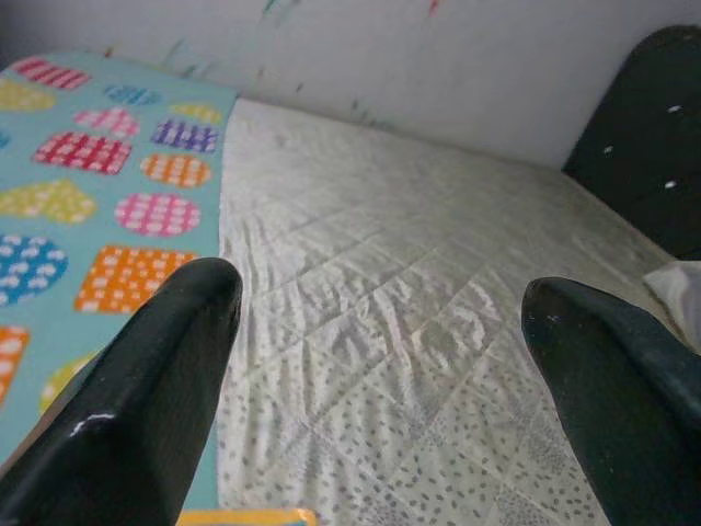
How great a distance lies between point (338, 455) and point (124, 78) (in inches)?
41.84

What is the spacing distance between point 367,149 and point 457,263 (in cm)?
52.4

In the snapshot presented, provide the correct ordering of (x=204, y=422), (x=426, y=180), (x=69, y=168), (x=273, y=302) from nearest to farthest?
(x=204, y=422) → (x=273, y=302) → (x=69, y=168) → (x=426, y=180)

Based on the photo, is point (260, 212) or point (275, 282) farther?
point (260, 212)

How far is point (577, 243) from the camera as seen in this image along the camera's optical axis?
1134mm

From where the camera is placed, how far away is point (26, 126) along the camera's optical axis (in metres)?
0.772

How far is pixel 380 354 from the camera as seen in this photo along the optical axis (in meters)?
0.579

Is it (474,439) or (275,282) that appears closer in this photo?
(474,439)

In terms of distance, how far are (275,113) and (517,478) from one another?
1.083 meters

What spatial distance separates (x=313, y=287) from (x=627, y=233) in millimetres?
1115

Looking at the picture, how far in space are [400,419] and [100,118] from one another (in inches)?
32.30

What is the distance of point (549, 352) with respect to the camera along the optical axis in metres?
0.091

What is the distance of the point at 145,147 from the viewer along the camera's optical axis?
84.8 cm

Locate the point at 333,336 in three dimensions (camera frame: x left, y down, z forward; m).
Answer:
(0.027, 0.097, 0.580)

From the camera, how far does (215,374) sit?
8.6 centimetres

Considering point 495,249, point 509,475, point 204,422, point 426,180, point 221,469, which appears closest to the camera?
point 204,422

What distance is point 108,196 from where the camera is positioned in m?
0.687

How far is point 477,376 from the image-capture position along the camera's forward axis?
0.599 meters

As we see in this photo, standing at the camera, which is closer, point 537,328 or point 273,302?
point 537,328

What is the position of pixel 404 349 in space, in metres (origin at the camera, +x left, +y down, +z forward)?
(-0.069, 0.116, 0.601)

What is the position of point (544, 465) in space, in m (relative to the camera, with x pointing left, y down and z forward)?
(-0.220, 0.232, 0.507)

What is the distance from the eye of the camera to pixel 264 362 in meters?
0.512

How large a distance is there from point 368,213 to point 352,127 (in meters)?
0.551
